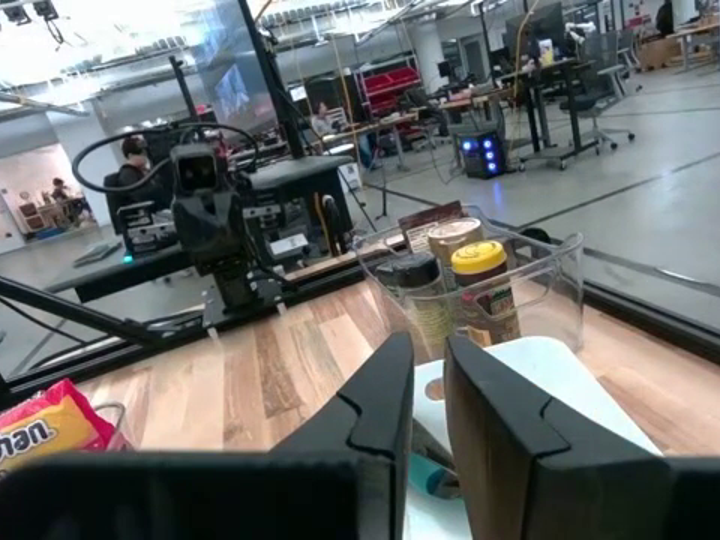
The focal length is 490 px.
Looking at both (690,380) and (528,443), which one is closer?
(528,443)

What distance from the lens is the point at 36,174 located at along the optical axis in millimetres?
4765

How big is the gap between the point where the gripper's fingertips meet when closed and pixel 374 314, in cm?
54.7

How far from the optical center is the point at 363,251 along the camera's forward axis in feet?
2.02

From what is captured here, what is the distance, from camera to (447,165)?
18.381 feet

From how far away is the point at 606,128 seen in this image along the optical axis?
532.4 centimetres

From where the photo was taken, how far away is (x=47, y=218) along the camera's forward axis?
16.027 feet

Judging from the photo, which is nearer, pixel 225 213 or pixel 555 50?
pixel 225 213

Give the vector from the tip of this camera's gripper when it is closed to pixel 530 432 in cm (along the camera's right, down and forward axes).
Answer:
(0.6, 0.2, -4.6)

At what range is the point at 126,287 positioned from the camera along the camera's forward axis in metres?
1.17

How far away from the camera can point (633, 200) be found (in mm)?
3415

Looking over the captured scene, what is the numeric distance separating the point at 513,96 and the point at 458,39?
0.81 metres

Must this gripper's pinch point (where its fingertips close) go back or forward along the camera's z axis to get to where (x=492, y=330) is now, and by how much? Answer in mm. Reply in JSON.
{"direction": "forward", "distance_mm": 299}

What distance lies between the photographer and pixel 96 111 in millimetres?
4733

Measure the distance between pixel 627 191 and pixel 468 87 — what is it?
2.06 metres

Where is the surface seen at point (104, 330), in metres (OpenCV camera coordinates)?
(-0.368, 0.088, 0.717)

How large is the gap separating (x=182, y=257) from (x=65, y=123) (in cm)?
444.0

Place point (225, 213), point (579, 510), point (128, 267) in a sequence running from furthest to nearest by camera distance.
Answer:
point (128, 267) > point (225, 213) > point (579, 510)

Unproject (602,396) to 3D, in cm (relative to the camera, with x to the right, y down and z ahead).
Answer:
(13.7, 7.2, 26.8)

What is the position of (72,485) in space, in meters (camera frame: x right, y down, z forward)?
(-0.020, 0.015, 0.035)

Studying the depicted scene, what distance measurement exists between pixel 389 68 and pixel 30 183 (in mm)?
3618

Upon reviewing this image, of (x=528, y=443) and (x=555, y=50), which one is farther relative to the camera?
(x=555, y=50)

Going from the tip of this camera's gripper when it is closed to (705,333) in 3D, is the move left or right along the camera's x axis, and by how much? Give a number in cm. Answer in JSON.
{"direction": "right", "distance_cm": 27.3}

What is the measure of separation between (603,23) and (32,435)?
6215 mm

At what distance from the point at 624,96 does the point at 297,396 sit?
20.342 ft

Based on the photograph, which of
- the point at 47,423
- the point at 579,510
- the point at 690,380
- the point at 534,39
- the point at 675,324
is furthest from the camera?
the point at 534,39

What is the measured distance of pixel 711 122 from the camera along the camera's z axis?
467.3cm
